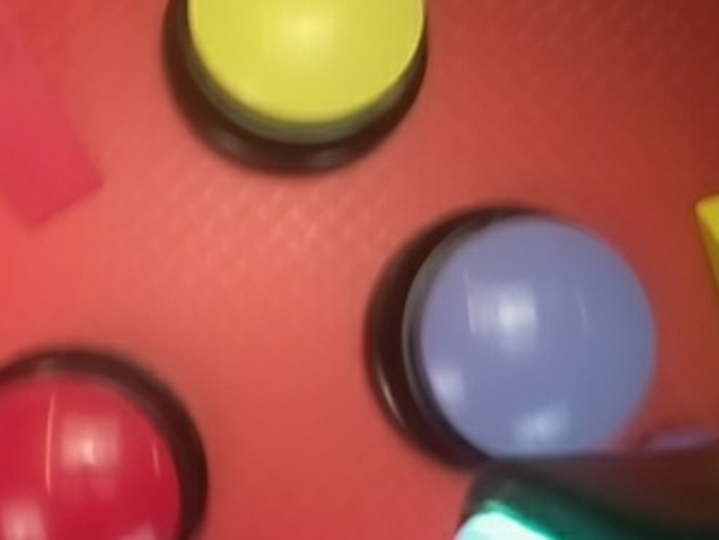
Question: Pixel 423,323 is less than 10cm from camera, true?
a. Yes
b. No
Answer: b

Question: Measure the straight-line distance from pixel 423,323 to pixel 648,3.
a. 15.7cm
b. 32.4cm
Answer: a

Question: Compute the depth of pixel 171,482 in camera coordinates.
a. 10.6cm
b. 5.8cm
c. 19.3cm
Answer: c

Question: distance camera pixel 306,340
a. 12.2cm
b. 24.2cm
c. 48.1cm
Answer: b

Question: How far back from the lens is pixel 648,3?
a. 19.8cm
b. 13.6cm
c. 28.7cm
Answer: c

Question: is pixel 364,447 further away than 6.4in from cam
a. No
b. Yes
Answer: b

